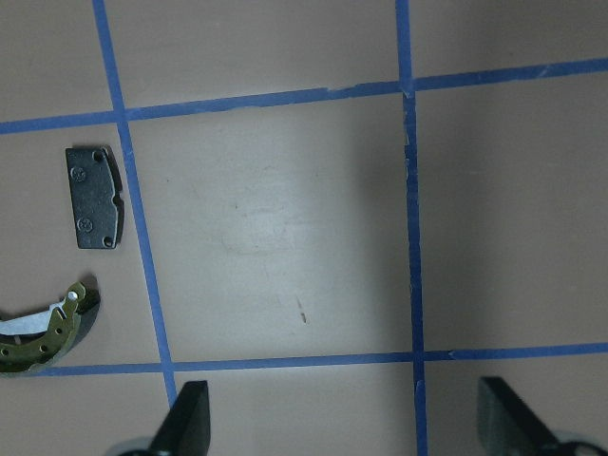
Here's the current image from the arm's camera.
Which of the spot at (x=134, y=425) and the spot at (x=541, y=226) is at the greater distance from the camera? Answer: the spot at (x=134, y=425)
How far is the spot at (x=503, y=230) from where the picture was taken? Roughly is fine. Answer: 37 cm
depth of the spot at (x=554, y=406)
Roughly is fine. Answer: 41 cm
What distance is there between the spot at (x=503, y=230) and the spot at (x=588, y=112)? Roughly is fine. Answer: 11 cm
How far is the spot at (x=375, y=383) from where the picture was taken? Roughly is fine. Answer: 42 cm
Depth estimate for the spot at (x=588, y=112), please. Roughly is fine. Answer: 34 cm
